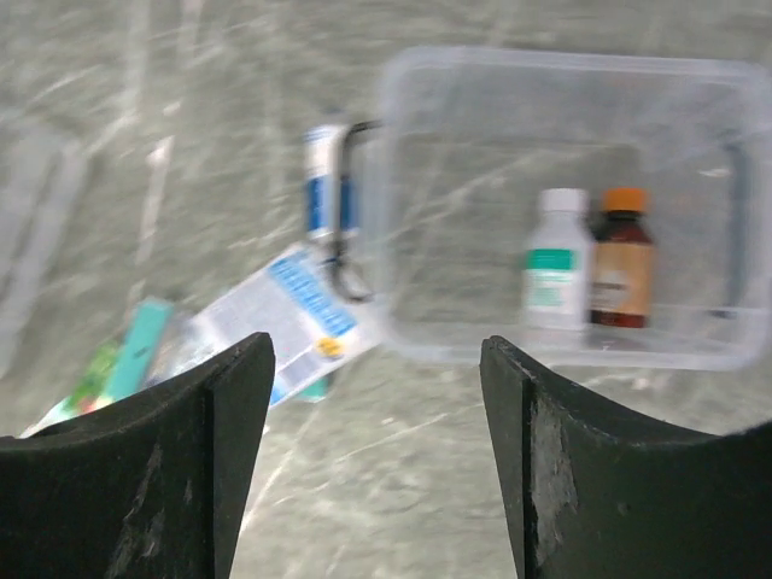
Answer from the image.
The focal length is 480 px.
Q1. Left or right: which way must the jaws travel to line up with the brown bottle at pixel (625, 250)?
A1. Right.

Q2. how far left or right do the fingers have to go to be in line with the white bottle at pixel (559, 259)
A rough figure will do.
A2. Right 12 cm.

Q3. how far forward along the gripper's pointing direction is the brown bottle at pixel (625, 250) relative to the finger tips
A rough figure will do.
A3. 15 cm.

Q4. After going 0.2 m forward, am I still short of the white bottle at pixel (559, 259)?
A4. No.

